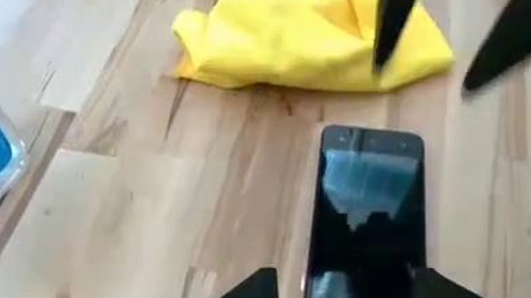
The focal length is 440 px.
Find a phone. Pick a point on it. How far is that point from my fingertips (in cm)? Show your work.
Where the fingertips would meet: at (348, 289), depth ~ 11.0 cm
Phone: at (365, 233), depth ~ 27.7 cm
Forward = object depth - fingertip depth = 27.7 - 11.0 = 16.7 cm
Right of the fingertips ~ 2.6 cm
Down from the fingertips ~ -0.6 cm
Straight-line distance = sqrt(forward**2 + right**2 + down**2) = sqrt(16.7**2 + 2.6**2 + (-0.6)**2) = 16.9 cm
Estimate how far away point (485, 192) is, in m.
0.30
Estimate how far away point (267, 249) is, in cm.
27.6
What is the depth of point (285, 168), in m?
0.30
